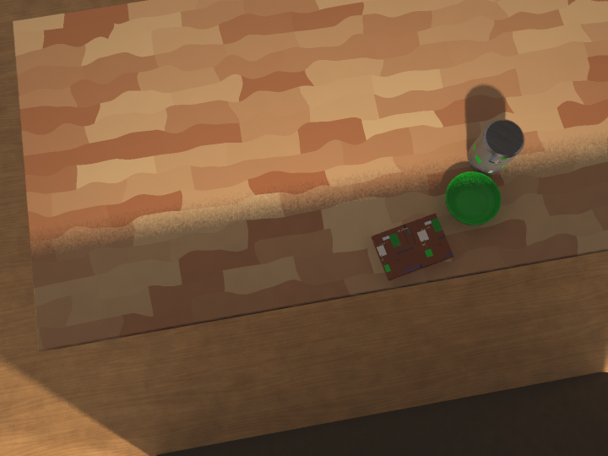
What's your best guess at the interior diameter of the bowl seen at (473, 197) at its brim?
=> 0.10 metres
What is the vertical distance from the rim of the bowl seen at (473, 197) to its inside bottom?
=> 0.03 metres
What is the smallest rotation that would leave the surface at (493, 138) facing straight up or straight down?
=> 0 deg
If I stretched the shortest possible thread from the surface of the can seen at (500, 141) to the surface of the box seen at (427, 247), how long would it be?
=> 0.12 metres
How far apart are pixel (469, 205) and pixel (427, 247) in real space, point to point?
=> 0.12 metres
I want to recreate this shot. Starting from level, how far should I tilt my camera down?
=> 77 deg
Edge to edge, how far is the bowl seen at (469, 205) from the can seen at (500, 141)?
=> 0.01 metres
